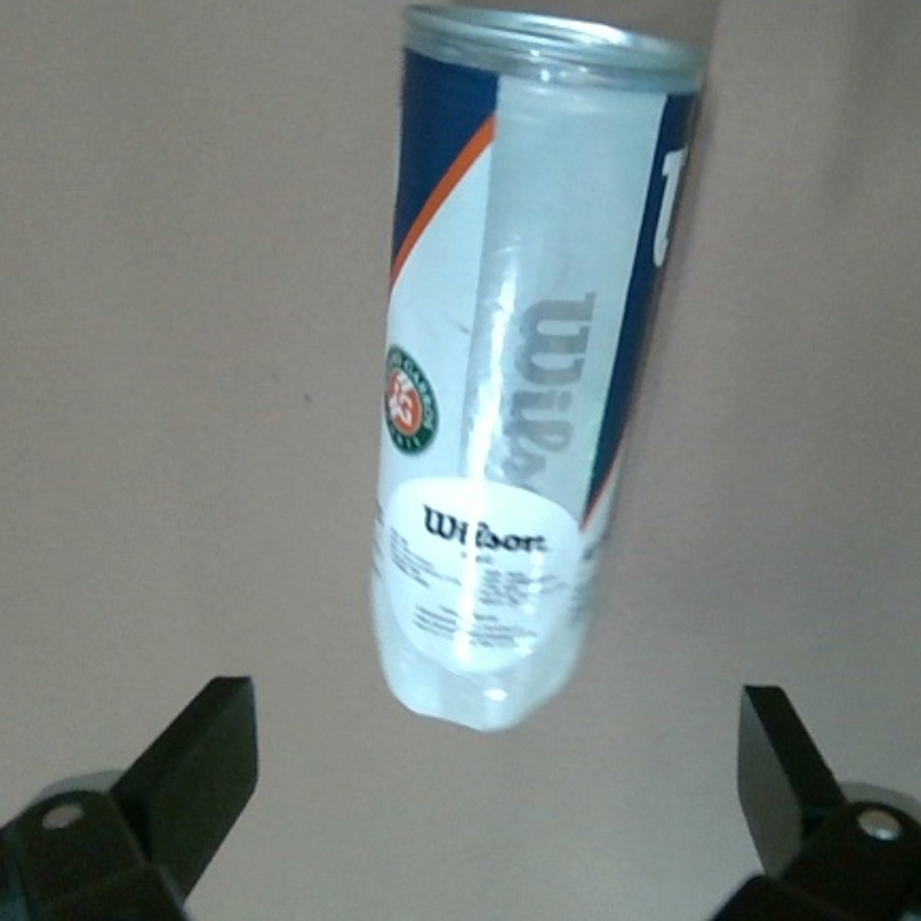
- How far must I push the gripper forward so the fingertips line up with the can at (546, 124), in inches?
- 0.8 in
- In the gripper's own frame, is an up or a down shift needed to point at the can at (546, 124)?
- up
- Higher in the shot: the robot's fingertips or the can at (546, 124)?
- the can at (546, 124)
